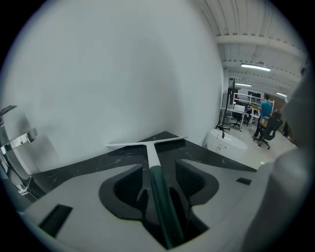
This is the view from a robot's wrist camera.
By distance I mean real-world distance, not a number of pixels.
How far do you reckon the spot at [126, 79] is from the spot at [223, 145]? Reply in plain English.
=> They're about 49.2 inches apart.
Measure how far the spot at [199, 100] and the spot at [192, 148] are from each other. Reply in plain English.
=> Approximately 21.0 inches.
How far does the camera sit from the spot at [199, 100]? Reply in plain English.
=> It's 22.4 inches away.
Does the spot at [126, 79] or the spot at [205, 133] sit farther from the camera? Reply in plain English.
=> Farther: the spot at [205, 133]
